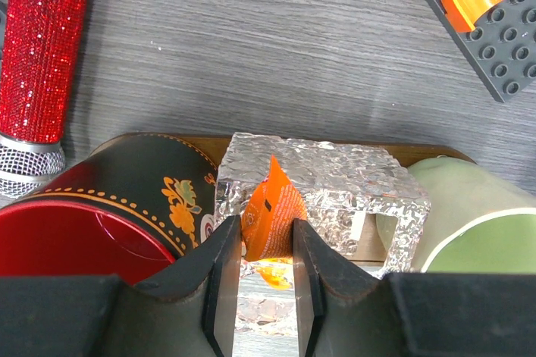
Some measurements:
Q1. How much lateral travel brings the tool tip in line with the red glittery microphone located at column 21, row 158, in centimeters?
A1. That's 16.2 centimeters to the left.

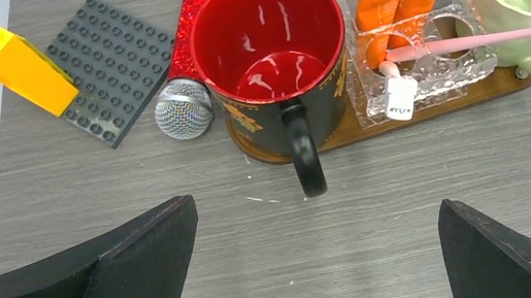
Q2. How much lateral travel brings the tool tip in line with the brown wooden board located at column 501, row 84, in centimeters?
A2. That's 16.2 centimeters to the right.

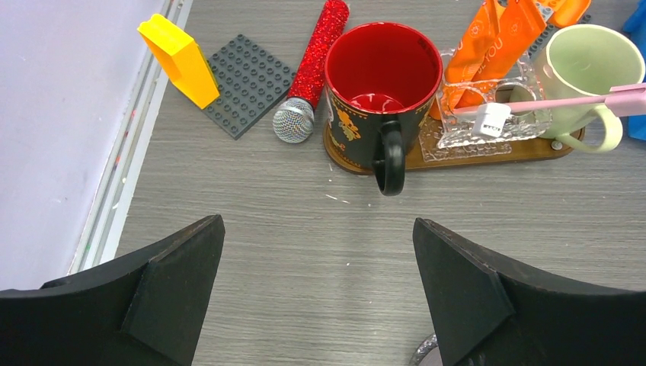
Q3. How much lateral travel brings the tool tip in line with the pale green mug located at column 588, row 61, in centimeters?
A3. That's 28.6 centimeters to the right.

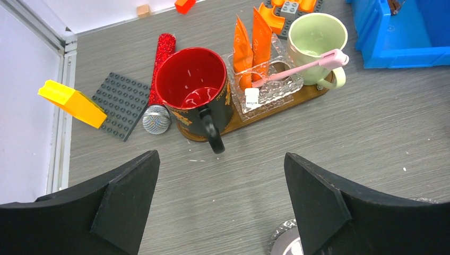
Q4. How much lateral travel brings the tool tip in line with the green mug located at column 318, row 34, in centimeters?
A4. That's 16.5 centimeters to the right.

